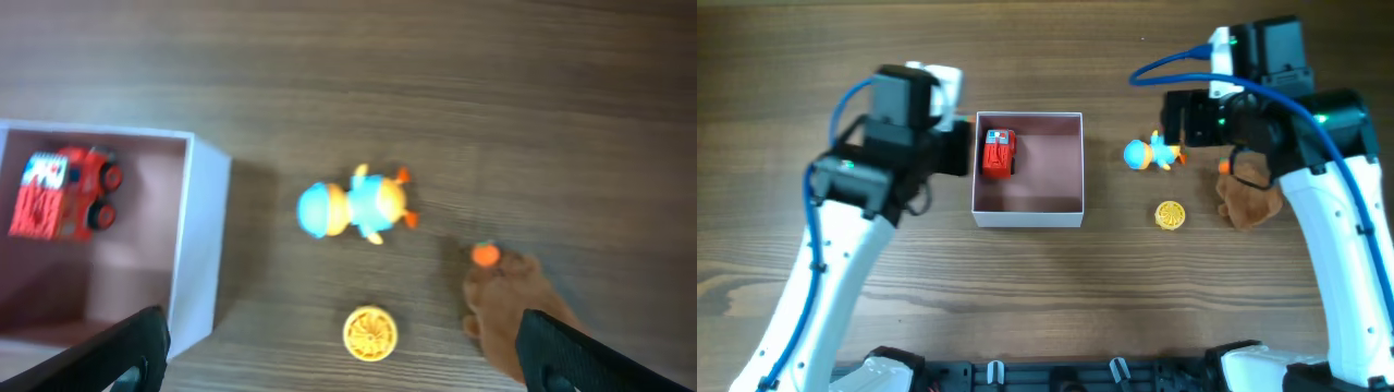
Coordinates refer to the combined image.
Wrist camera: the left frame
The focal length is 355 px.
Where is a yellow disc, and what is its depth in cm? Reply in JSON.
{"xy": [369, 331], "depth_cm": 34.1}
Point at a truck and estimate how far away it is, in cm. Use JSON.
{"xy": [64, 194], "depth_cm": 33.2}
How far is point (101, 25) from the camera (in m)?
0.421
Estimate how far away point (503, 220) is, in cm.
37.0
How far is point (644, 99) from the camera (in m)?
0.377
